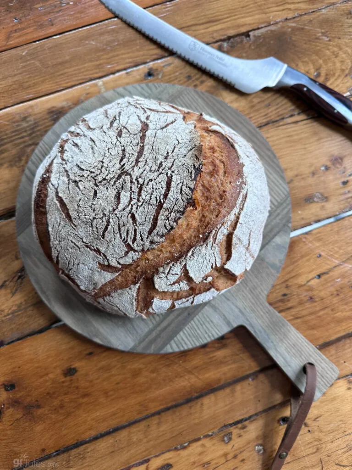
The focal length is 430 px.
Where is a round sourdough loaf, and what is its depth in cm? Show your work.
Position in the image: (149, 206)
Endpoints: (35, 206), (267, 208)
Size in pixels = √((267 - 35)² + (208 - 206)²) = 232 px
Physical size ≈ 22.0 cm
Depth = focal length · physical size / size in pixels = 430 · 22.0 / 232 = 40.8 cm
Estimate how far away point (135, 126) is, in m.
0.410
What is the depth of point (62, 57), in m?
0.521
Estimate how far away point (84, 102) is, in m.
0.502
